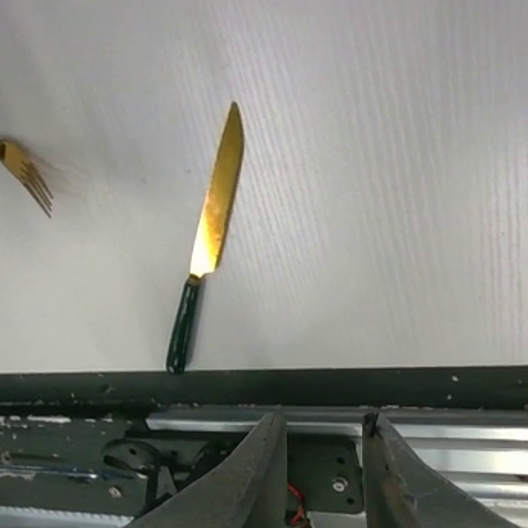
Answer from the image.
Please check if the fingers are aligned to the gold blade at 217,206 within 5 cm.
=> no
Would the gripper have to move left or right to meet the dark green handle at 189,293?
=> left
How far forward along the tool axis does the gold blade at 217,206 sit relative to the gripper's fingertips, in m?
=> 0.213 m
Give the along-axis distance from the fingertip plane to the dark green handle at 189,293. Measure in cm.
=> 19.8 cm
